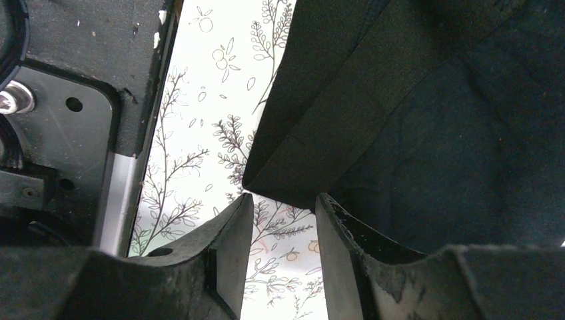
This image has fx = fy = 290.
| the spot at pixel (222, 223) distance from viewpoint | 4 inches |
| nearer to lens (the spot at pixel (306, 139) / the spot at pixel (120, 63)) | The spot at pixel (120, 63) |
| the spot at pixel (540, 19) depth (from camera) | 5 inches |
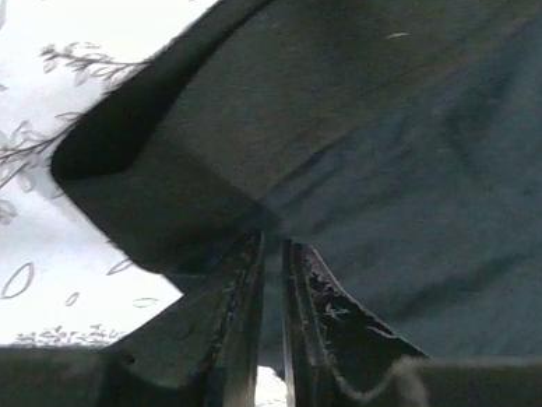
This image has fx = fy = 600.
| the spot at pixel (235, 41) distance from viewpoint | 5 inches |
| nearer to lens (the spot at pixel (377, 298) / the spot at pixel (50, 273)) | The spot at pixel (50, 273) |
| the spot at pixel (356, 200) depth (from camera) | 7 inches |
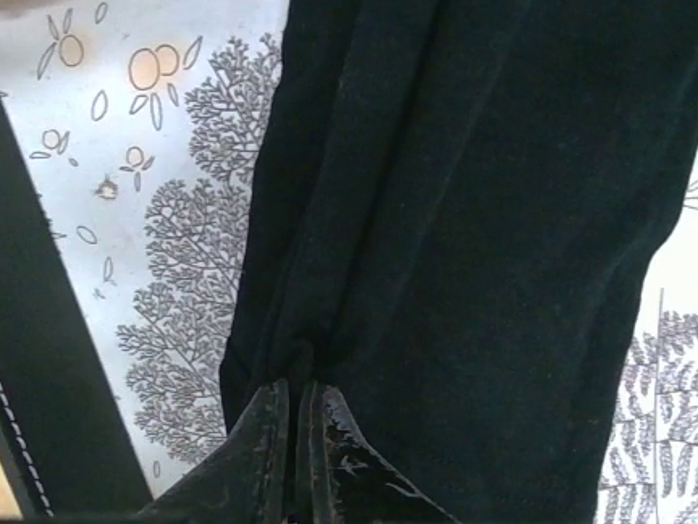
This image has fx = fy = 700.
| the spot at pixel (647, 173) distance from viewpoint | 7 inches |
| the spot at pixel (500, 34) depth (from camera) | 7 inches |
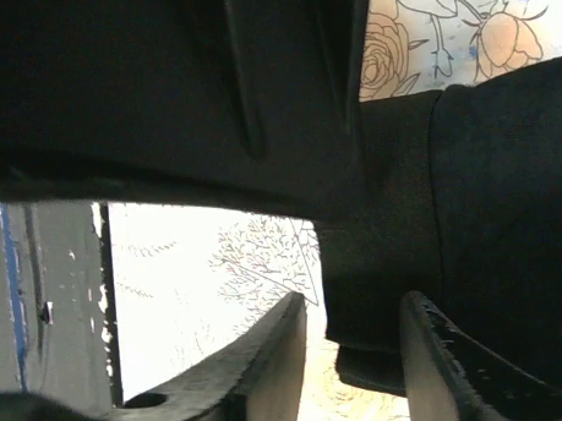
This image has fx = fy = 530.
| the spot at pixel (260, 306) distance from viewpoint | 7 inches |
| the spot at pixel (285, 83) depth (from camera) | 3 inches |
